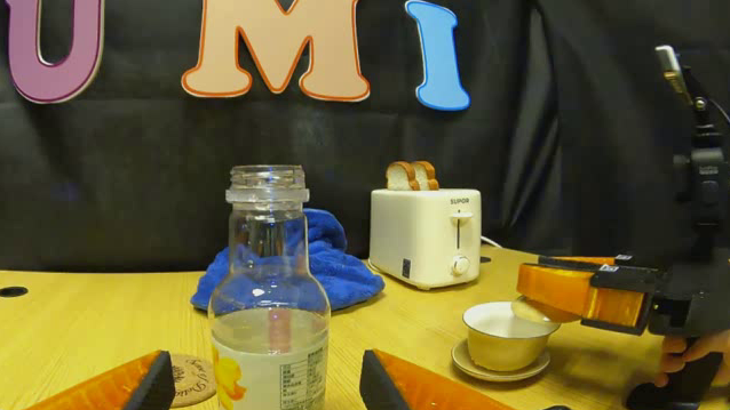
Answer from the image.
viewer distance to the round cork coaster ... 232 millimetres
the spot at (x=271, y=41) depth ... 564 millimetres
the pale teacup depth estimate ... 248 millimetres
